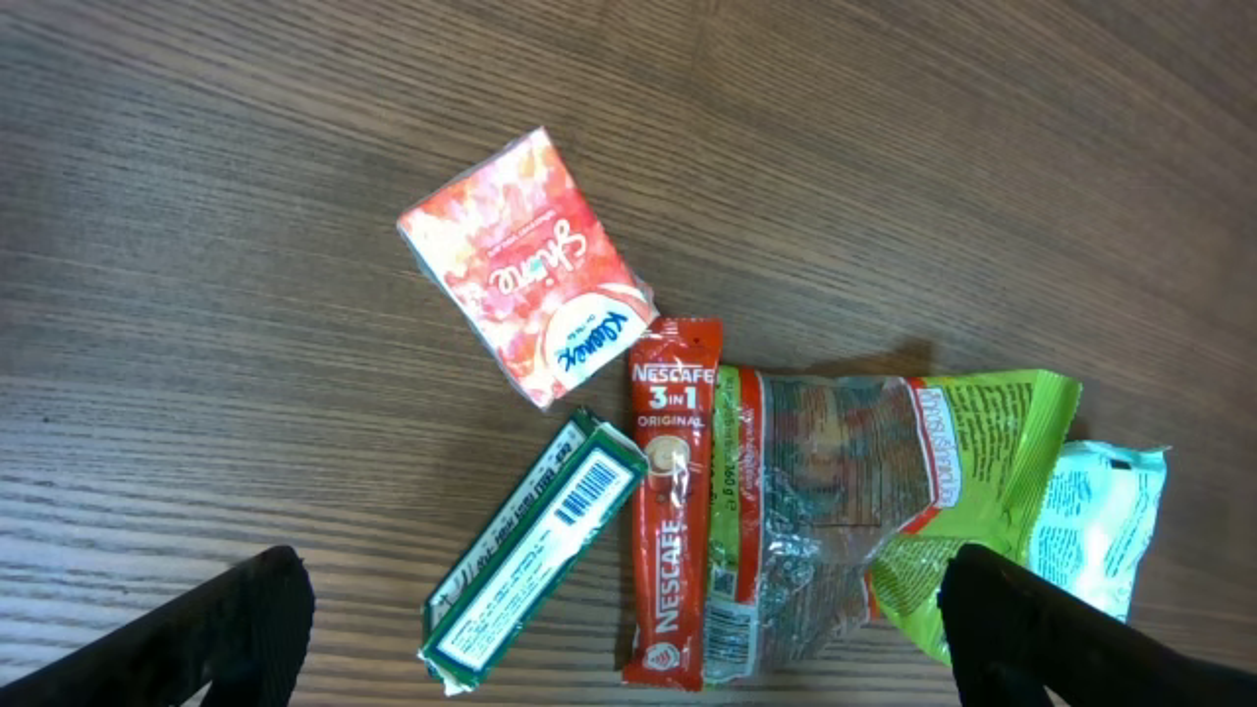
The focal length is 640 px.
Does the teal packet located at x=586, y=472 measure under 0.05 metres across? Answer yes or no.

yes

Reply with right or left: which side of the green snack bag located at x=996, y=415 is the teal packet on in the image?

left

